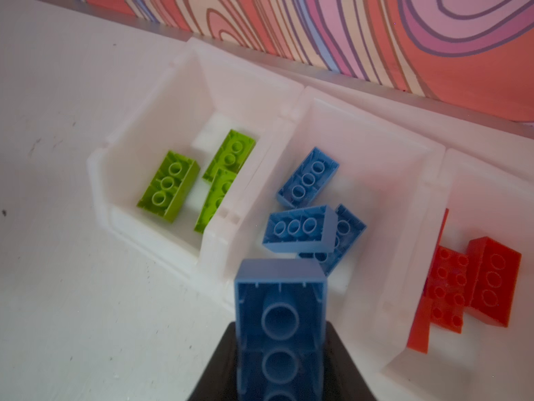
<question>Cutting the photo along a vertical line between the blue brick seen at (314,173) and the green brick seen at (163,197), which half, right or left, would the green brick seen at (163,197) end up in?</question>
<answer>left</answer>
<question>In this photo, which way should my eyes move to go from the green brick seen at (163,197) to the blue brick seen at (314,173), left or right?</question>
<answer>right</answer>
